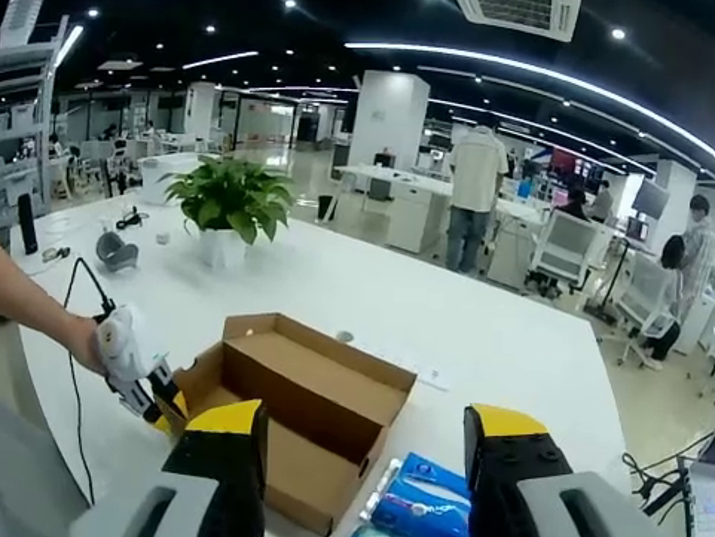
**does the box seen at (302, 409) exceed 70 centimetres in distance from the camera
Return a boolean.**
False

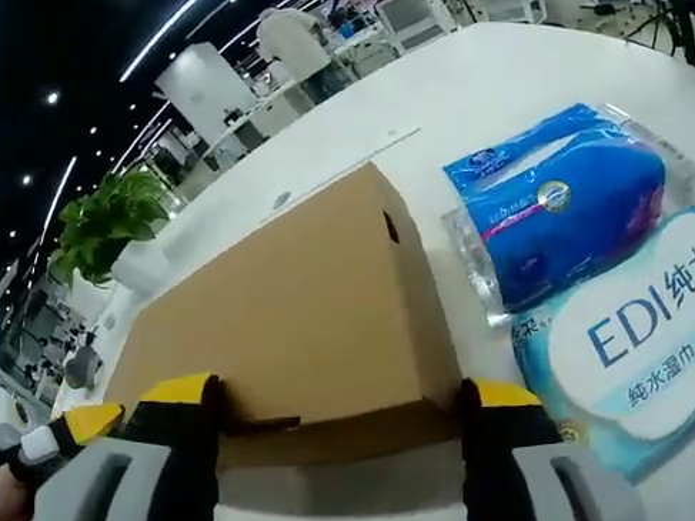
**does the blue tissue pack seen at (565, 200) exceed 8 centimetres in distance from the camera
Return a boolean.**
True

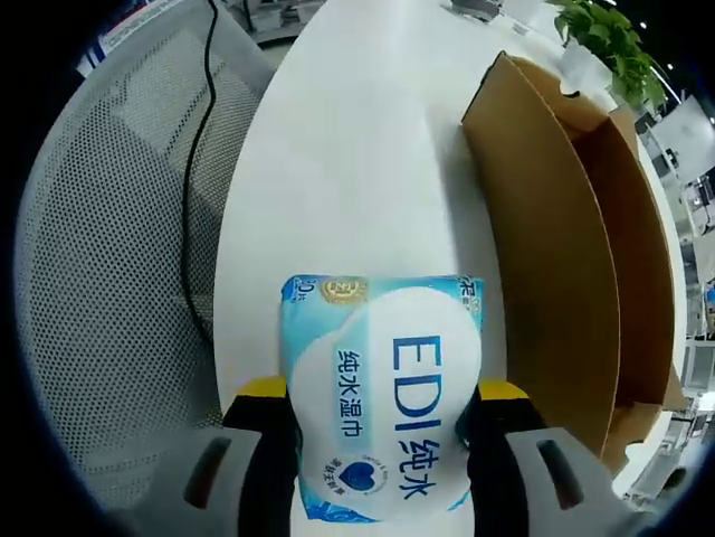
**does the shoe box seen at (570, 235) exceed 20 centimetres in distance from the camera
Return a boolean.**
False

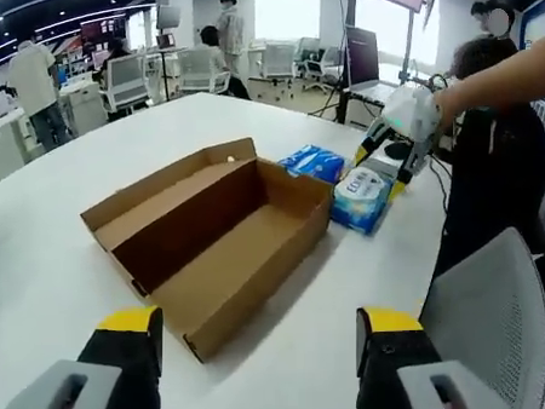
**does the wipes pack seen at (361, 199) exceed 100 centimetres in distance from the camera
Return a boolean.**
False

